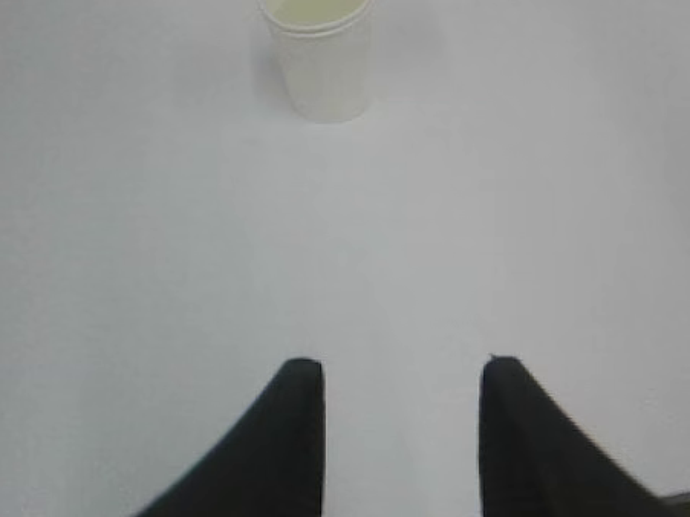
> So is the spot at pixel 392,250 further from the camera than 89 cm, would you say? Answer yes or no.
No.
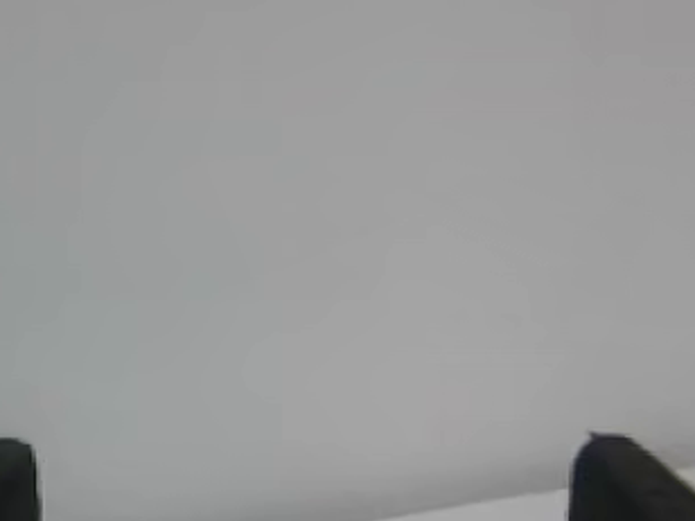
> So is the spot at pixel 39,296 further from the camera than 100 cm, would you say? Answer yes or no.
No.
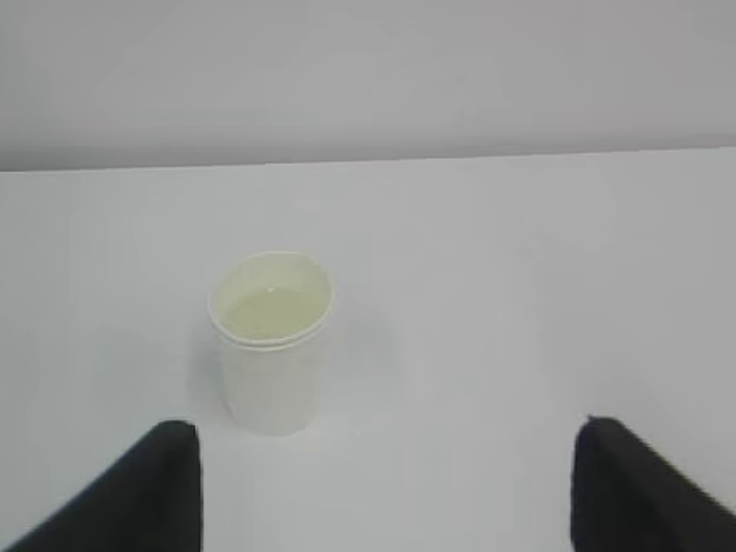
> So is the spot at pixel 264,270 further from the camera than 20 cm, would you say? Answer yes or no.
Yes.
